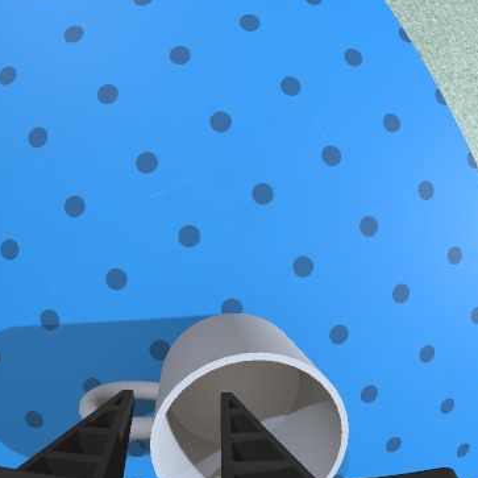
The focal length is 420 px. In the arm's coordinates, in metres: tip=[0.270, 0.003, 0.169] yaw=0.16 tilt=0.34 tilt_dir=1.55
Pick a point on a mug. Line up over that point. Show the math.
Mug: pixel (250, 382)
Spot straight below the gripper: (181, 316)
Error right in the image ≈ 0.038 m
Error up in the image ≈ -0.038 m
Image right, in the arm's axes = (cos(yaw), sin(yaw)) = (cos(0.16), sin(0.16)) = (0.987, 0.159)
Image up, in the arm's axes = (-sin(yaw), cos(yaw)) = (-0.159, 0.987)
Move = error right * image right + error up * image up = 0.038 * (0.987, 0.159) + (-0.038) * (-0.159, 0.987) = (0.044, -0.031) m
New position = tip + move = (0.270, 0.003) + (0.044, -0.031) = (0.314, -0.028) m
Distance to move = sqrt(0.044^2 + (-0.031)^2) = 0.054 m
Already lined up (within 0.02 m)? 0.054 >= 0.02, so no
